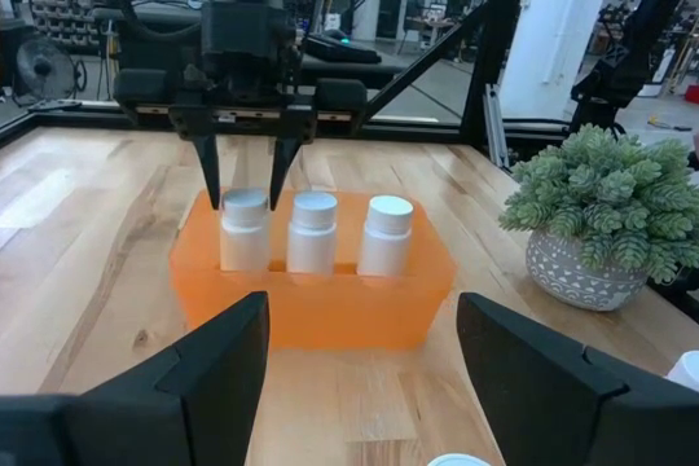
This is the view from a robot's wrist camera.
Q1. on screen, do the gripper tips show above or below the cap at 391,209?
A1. The gripper tips appear below the cap at 391,209 in the image.

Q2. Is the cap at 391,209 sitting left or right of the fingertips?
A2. I'm going with right.

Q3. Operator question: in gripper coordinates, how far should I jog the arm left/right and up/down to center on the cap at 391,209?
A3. To center the cap at 391,209 on the tool axis, the gripper moves 3.7 cm to the right and 3.2 cm down.

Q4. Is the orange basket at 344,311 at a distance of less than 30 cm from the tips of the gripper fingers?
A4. yes

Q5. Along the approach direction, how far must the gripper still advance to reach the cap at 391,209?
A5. Close to 20.6 cm.

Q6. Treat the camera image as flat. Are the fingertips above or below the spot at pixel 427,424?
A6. In the camera image, the fingertips are above the spot at pixel 427,424.

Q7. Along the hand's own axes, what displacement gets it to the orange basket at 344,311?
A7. The gripper should go 0.1 cm to the right, 8.7 cm down and 15.1 cm forward.

